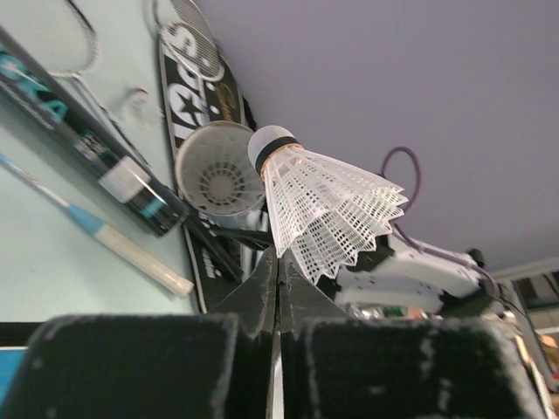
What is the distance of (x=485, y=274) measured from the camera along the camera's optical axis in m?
0.57

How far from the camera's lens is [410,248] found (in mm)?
538

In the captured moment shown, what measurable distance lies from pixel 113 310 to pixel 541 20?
2.848 ft

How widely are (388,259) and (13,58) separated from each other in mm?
546

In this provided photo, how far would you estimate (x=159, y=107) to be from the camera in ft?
2.13

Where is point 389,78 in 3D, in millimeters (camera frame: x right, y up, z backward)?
(240, 301, -763)

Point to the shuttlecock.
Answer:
(325, 209)

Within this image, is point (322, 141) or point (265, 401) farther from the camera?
point (322, 141)

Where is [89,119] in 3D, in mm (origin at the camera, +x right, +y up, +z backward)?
(-255, 123, -446)

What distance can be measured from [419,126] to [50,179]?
2.360ft

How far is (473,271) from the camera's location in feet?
1.84

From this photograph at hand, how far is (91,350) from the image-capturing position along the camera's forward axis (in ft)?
0.11

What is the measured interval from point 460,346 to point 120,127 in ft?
2.02

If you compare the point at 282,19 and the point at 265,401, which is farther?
the point at 282,19

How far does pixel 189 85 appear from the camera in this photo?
0.73 metres

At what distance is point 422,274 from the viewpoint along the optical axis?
54.7cm

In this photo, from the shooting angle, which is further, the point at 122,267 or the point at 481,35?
the point at 481,35

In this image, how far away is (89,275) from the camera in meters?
0.44
